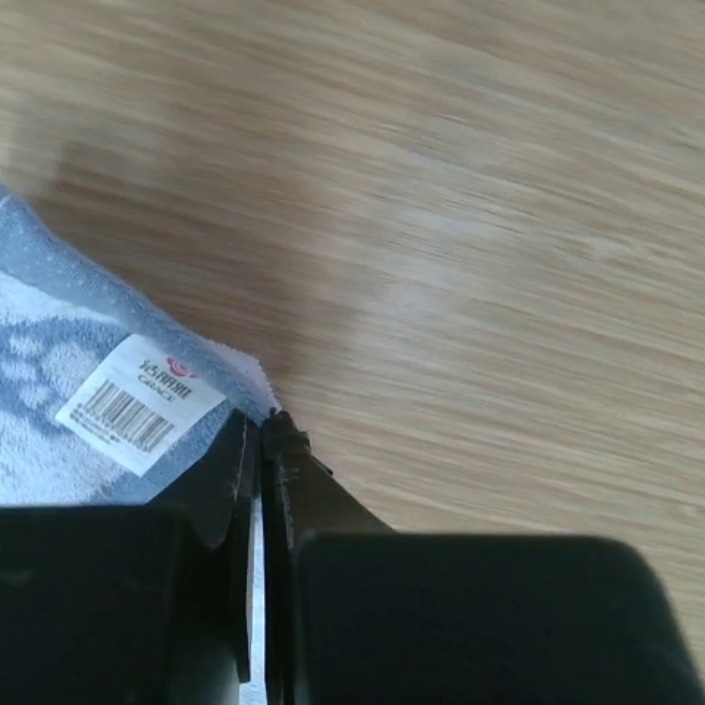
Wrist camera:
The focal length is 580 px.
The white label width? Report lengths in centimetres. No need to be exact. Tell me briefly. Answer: Around 3cm, I'd say.
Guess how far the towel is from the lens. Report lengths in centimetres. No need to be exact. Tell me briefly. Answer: Maybe 15cm.
